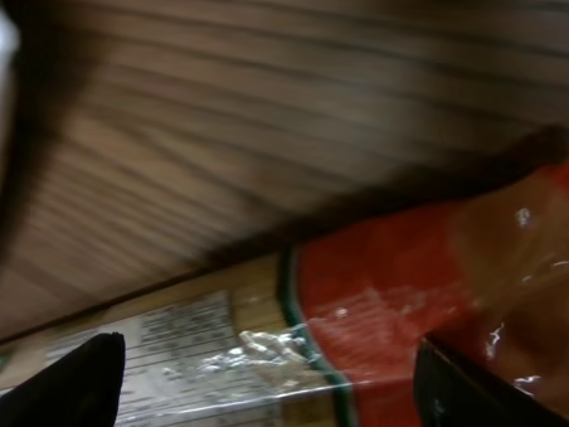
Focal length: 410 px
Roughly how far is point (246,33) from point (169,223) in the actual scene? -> approx. 2.4 inches
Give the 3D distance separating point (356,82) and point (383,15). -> approx. 0.6 inches
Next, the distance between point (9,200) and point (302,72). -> approx. 4.7 inches
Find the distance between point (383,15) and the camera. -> approx. 3.5 inches
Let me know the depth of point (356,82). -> approx. 3.7 inches
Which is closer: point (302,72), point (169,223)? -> point (302,72)
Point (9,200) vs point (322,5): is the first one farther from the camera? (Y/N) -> Y
